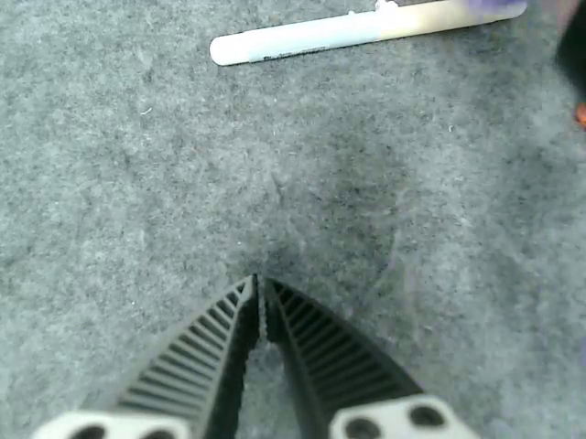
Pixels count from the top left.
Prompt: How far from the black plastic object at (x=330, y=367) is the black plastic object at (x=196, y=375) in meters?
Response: The vector from the black plastic object at (x=196, y=375) to the black plastic object at (x=330, y=367) has a length of 0.028 m.

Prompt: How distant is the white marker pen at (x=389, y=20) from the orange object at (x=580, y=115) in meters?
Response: Measured in 3D, the distance from the orange object at (x=580, y=115) to the white marker pen at (x=389, y=20) is 0.092 m.

